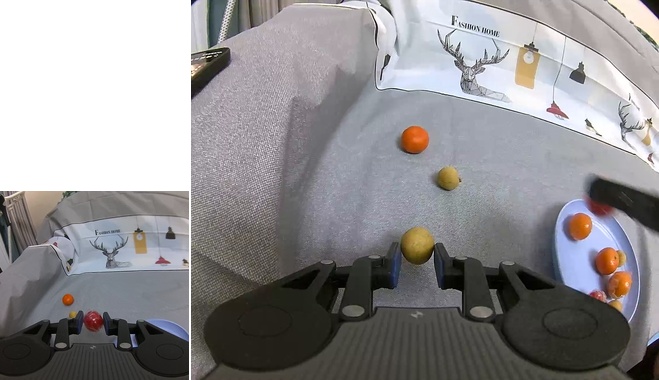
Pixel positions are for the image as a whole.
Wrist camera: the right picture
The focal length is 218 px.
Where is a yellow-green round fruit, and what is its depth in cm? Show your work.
Position in the image: (417, 245)
Endpoints: (417, 226), (417, 265)
Apparent span = 265 − 226 = 39 px
Physical span ≈ 2.7 cm
Depth = focal length × physical span ÷ apparent span = 218 × 2.7 ÷ 39 = 15.1 cm
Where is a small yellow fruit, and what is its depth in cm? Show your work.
Position in the image: (447, 177)
Endpoints: (443, 167), (451, 190)
Apparent span = √((451 − 443)² + (190 − 167)²) = 24 px
Physical span ≈ 2.8 cm
Depth = focal length × physical span ÷ apparent span = 218 × 2.8 ÷ 24 = 25.4 cm
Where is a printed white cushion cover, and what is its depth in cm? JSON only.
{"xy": [513, 70], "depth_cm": 46.1}
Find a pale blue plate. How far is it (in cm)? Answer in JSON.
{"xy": [568, 254], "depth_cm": 22.4}
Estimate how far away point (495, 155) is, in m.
0.32
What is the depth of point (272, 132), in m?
0.10
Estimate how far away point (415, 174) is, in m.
0.27
